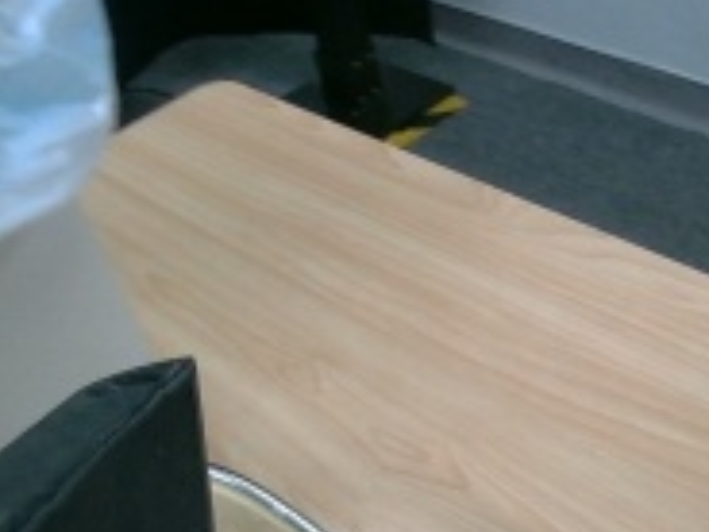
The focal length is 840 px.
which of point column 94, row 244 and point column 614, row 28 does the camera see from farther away Point column 614, row 28, it's more distant.
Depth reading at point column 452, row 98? 1.80 m, roughly.
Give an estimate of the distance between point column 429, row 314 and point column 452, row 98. ~1.40 m
